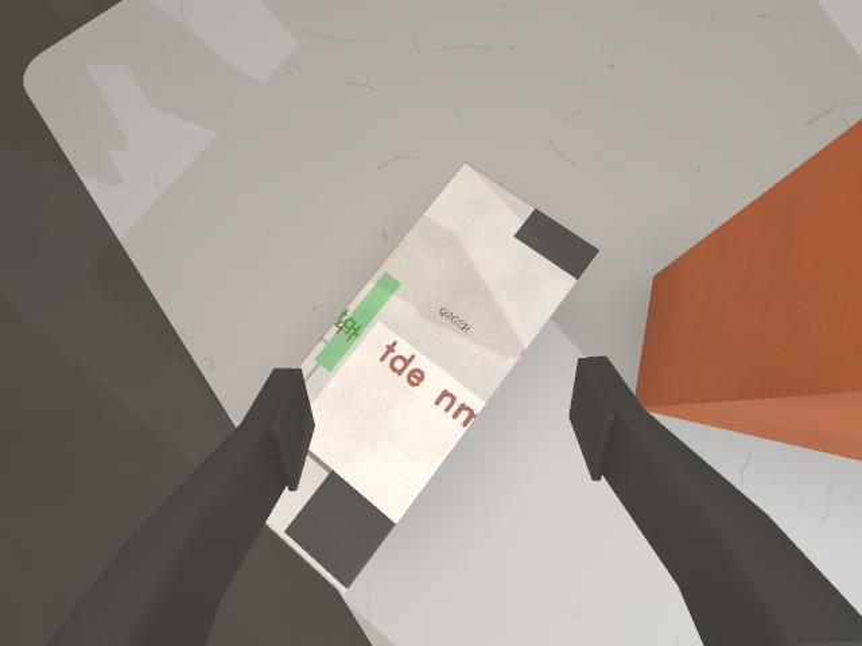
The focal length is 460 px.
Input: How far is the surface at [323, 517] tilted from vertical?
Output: 90 deg
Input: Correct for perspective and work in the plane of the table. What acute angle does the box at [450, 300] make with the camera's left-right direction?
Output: 52 deg
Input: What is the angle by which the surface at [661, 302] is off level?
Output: 90 deg
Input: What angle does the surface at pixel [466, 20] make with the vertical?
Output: 90 deg
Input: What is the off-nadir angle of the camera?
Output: 12 deg
